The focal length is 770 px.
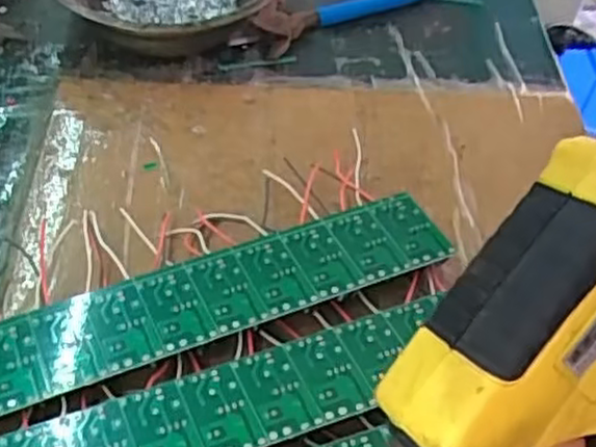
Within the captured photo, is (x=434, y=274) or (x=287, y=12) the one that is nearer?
(x=434, y=274)

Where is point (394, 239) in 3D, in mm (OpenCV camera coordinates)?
(39, 6, 314)

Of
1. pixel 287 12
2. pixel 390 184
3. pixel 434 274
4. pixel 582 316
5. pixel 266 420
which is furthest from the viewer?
pixel 287 12

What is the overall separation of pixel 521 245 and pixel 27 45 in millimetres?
309

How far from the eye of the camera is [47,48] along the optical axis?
0.397 m

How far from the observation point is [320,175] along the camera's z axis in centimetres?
34.1

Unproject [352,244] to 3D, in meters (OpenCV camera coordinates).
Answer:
(0.021, 0.008, 0.310)

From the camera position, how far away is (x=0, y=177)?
1.111ft

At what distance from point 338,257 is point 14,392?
13.1 cm

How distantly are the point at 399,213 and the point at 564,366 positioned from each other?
158 mm

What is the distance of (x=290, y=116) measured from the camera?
1.237 feet

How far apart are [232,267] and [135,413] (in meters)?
0.070

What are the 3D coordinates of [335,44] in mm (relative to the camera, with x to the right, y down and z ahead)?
(20, -98, 421)

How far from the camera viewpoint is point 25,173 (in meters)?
0.339

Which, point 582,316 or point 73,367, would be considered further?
point 73,367

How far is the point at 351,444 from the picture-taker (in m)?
0.257

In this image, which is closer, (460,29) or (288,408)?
(288,408)

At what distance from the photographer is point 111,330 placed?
10.70 inches

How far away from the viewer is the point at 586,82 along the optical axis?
57.5 centimetres

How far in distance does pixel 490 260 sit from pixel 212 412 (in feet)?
0.388

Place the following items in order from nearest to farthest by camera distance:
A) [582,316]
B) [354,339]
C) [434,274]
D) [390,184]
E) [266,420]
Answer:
1. [582,316]
2. [266,420]
3. [354,339]
4. [434,274]
5. [390,184]

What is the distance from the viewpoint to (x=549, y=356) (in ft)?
0.553

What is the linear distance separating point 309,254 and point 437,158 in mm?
95
